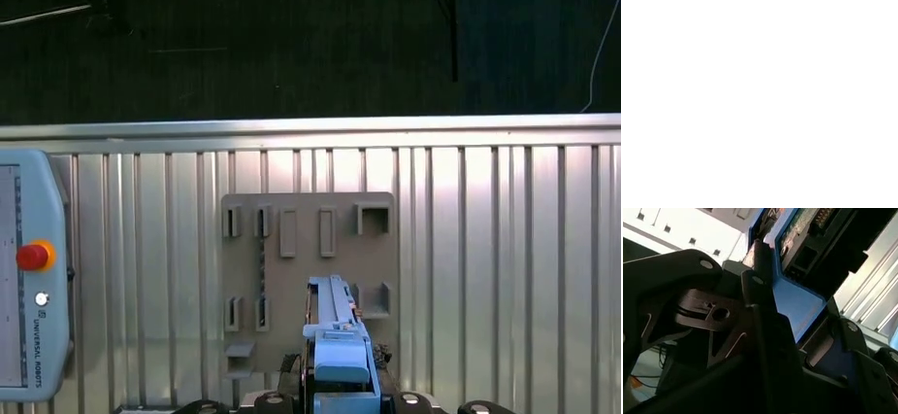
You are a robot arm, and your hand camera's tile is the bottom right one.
(1) Give me the depth of pixel <804, 236>. Tell me briefly.
Solution: Close to 5.2 in.
(2) Can you tell how far pixel <841, 229> is from the camera? Answer in a sentence.
Solution: It's about 5.0 in away.
(3) Let me know the depth of pixel <735, 345>. Tell me briefly.
Solution: Roughly 4.0 in.
